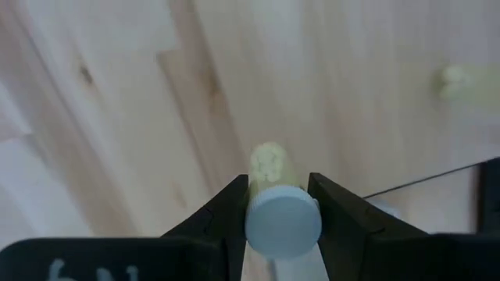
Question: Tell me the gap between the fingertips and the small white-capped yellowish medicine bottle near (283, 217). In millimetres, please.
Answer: 28

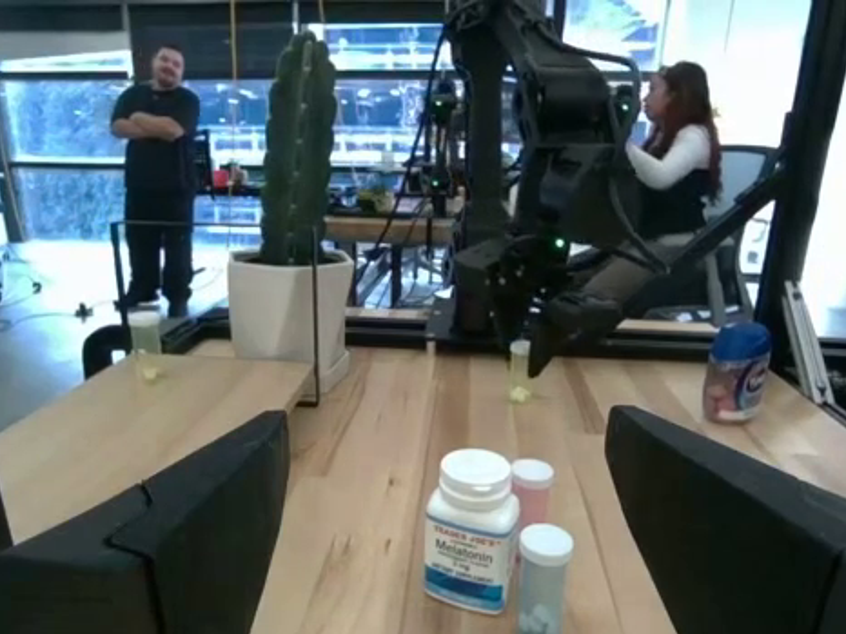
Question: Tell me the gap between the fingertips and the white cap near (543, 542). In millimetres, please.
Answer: 217

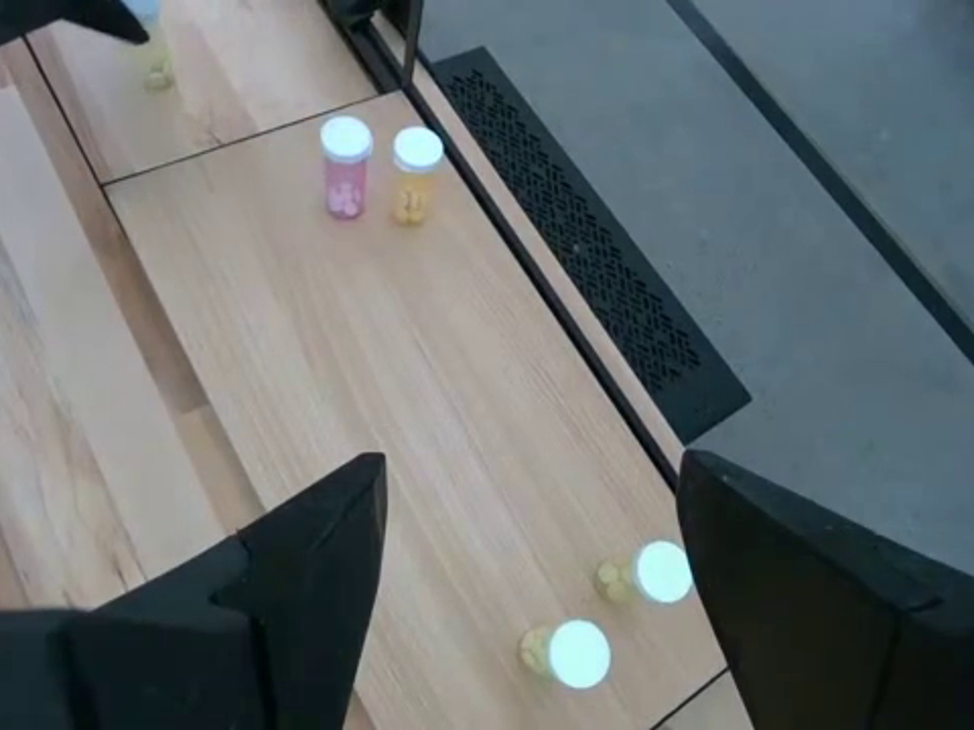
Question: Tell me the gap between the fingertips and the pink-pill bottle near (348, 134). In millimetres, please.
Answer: 290

